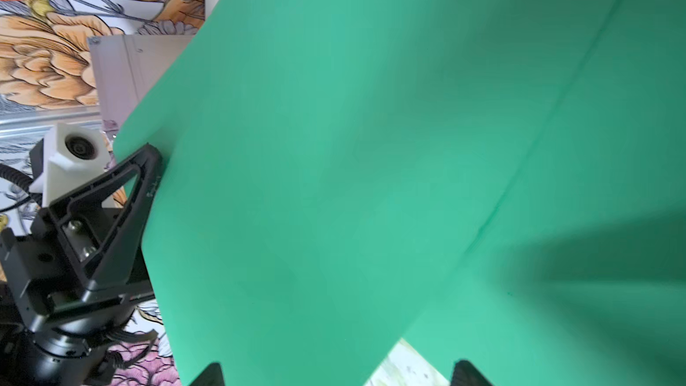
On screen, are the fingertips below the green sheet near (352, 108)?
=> Yes
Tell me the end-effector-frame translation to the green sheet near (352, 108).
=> Right: 5 millimetres, up: 65 millimetres and forward: 75 millimetres
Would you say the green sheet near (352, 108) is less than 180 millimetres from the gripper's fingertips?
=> Yes
